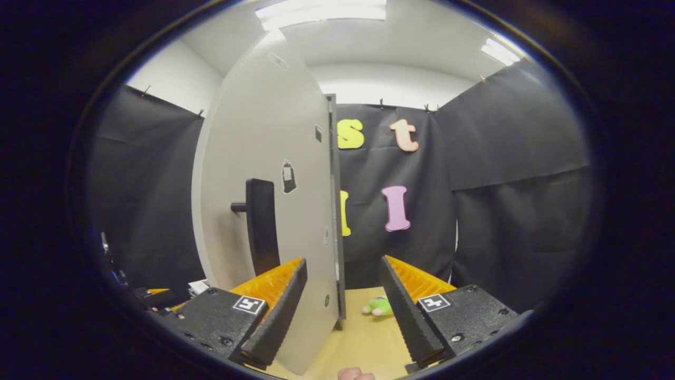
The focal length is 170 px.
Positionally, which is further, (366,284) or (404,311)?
(366,284)

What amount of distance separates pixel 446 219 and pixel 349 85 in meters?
1.517

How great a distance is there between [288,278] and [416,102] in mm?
1501

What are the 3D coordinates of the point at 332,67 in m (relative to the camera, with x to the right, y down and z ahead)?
(-0.076, -1.602, 1.398)

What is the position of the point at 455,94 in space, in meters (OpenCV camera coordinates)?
(1.323, -1.282, 1.263)

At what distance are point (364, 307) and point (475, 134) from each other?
1164 mm

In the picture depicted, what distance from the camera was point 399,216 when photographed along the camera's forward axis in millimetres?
942

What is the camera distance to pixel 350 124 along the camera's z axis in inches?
40.16

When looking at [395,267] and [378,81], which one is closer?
[395,267]

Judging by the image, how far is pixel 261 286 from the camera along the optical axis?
3.64 inches

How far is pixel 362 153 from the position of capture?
1.004 meters

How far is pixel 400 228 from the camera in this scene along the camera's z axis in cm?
93.4

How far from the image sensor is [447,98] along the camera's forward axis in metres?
1.237

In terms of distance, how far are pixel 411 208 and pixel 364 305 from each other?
0.673 meters

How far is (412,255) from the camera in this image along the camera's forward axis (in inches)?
36.45

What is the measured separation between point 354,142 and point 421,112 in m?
0.620

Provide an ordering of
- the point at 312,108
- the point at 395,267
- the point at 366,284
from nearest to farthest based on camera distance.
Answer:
the point at 395,267, the point at 312,108, the point at 366,284

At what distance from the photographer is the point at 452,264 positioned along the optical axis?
885 mm

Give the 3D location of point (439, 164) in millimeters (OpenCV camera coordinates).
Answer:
(647, -212, 945)

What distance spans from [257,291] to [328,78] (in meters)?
1.878

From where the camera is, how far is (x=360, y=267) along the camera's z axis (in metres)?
0.928

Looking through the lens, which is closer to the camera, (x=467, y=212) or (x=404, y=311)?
(x=404, y=311)

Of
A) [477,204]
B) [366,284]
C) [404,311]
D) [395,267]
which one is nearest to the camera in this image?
[404,311]
